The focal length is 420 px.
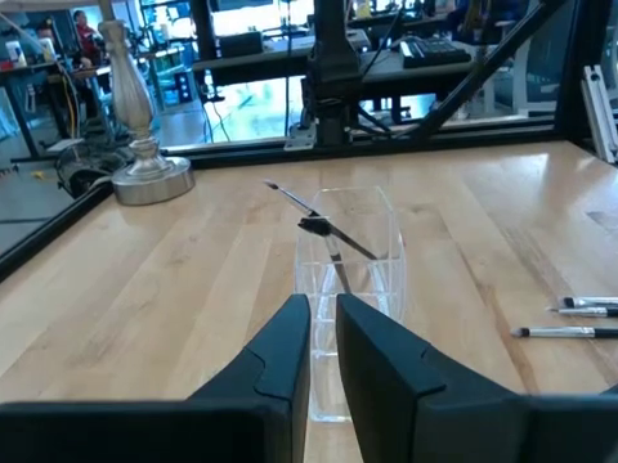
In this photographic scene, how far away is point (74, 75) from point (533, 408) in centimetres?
411.4

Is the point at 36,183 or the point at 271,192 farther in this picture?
the point at 36,183

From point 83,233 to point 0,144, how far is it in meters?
5.10

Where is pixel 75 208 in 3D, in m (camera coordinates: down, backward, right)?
(-0.033, -0.583, -0.342)

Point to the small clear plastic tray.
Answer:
(350, 272)

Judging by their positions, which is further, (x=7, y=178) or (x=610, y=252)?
(x=7, y=178)

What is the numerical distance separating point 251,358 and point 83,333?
1.125 ft

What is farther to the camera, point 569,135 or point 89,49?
point 89,49

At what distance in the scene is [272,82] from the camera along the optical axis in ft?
3.57

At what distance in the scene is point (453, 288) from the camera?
0.36 metres

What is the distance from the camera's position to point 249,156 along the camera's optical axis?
71.6cm

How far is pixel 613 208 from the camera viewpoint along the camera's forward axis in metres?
0.46

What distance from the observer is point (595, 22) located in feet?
1.91

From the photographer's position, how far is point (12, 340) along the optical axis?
0.35 metres

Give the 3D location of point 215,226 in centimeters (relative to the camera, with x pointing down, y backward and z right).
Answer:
(-0.6, -51.4, -11.7)

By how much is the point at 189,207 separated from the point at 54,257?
183 mm

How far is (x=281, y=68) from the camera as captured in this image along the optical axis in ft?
3.47

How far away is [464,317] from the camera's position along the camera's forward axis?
327 mm
